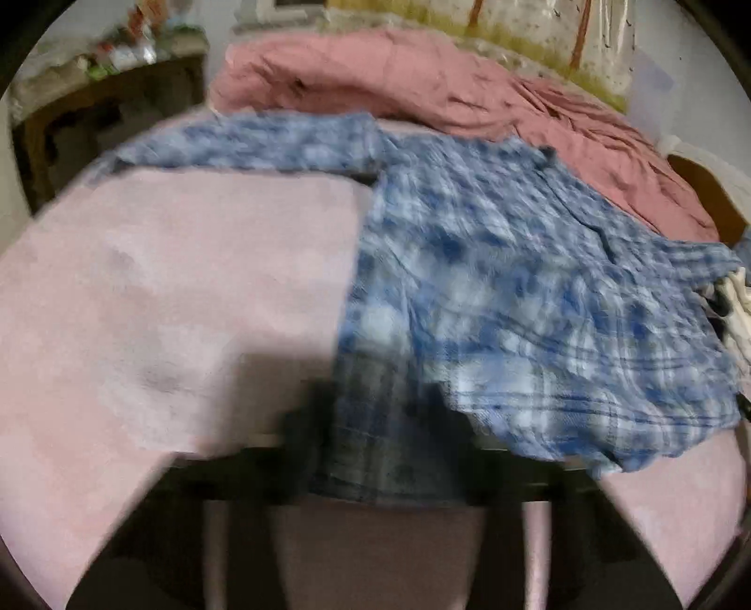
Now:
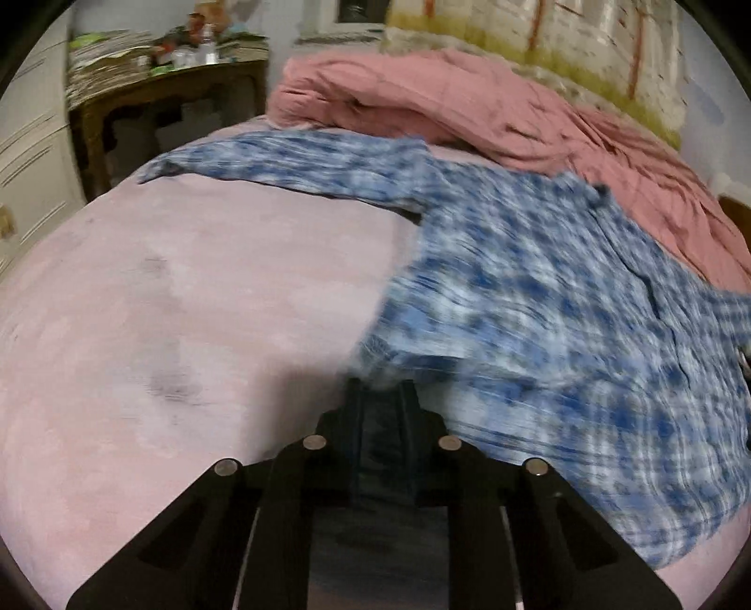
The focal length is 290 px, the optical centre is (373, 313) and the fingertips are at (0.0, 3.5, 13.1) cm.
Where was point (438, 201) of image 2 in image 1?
[393, 164]
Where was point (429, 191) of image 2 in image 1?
[383, 156]
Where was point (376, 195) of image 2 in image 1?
[331, 166]
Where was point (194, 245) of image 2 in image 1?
[156, 236]
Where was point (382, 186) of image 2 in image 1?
[336, 156]
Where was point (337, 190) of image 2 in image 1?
[292, 165]
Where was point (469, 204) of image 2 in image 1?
[422, 168]
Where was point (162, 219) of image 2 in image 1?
[120, 216]
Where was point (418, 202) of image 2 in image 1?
[374, 166]
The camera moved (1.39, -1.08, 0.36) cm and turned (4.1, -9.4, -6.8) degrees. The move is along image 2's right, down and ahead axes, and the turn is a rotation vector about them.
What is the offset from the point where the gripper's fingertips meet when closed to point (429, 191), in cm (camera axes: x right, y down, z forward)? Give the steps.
Match in image 1: (383, 156)
Lens distortion: too large to triangulate
Estimated depth: about 27.0 cm
Right of the camera: about 5.7 cm
Down from the camera: about -12.4 cm
From the fingertips = (right, down, depth) - fingertips = (5.7, -12.4, 27.0) - (0.0, 3.5, 13.1) = (5.7, -15.9, 13.9) cm
Between the fingers? no
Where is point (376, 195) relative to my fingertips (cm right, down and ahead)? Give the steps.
Match in image 1: (331, 166)
Lens distortion: too large to triangulate
Estimated depth: about 26.3 cm
Right of the camera: about 0.3 cm
Down from the camera: about -11.4 cm
From the fingertips = (right, down, depth) - fingertips = (0.3, -11.4, 26.3) - (0.0, 3.5, 13.1) = (0.3, -14.9, 13.2) cm
Between the fingers? no
